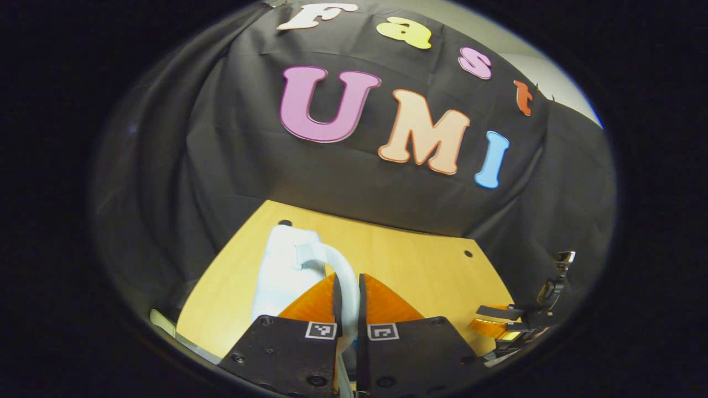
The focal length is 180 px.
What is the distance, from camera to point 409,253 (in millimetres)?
629

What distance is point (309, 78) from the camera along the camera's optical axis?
422 mm

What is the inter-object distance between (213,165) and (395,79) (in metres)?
0.784

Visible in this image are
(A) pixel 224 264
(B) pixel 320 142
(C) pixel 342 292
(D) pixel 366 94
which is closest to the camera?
(C) pixel 342 292

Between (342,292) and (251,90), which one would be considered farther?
(251,90)

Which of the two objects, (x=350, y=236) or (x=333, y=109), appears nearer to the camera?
(x=333, y=109)

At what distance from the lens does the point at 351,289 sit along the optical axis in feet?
0.352

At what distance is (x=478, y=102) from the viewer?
0.439 meters

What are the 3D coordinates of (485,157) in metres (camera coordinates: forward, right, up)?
(0.561, 0.549, 0.212)

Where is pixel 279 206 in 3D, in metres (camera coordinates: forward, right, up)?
(0.708, -0.318, -0.021)

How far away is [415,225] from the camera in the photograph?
75.5 centimetres

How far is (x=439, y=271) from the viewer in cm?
56.3

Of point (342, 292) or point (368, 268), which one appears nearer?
point (342, 292)

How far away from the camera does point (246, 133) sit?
52.5 centimetres

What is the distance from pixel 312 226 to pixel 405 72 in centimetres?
71.4

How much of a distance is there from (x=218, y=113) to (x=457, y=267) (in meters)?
1.193

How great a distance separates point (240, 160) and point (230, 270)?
47.4 centimetres

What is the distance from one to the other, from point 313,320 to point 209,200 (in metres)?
0.850

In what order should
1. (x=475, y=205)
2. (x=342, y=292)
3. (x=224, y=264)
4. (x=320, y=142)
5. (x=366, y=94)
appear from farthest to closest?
(x=475, y=205) > (x=320, y=142) > (x=366, y=94) > (x=224, y=264) > (x=342, y=292)

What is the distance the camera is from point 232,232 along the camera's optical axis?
2.397 feet

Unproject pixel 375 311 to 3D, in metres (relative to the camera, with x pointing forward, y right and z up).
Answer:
(0.081, 0.012, -0.070)

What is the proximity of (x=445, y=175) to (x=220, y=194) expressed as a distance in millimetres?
958

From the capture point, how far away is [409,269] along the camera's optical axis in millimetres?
552
